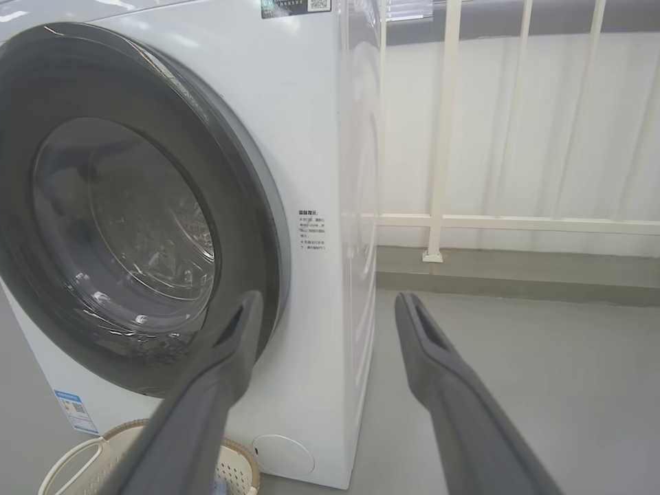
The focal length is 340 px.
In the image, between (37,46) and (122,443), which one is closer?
(37,46)

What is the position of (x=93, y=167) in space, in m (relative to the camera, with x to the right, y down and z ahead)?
(-0.317, -0.107, 0.445)

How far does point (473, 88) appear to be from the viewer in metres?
1.143

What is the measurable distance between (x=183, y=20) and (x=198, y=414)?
15.36 inches

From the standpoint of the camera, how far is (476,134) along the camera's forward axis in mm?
1184

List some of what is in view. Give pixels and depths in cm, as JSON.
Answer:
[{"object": "white railing", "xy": [539, 223], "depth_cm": 120.3}, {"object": "raised kerb", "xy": [566, 275], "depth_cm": 114.3}, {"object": "door", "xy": [113, 213], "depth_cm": 47.8}]

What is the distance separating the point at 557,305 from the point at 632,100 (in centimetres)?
65.2

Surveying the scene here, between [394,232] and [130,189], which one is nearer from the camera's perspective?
[130,189]

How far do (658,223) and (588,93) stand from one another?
503mm

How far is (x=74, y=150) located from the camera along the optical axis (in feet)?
1.413

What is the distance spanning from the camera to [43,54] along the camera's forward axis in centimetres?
34.1

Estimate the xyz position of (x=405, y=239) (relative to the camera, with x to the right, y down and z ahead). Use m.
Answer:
(0.297, -0.029, 1.377)

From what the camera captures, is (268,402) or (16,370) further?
(16,370)

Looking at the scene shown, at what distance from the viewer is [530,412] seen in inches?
27.66

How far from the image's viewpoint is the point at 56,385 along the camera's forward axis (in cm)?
60.3

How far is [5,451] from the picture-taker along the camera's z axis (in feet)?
2.061

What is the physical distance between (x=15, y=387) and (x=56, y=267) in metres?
0.627

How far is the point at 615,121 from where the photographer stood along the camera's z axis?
1.066 m
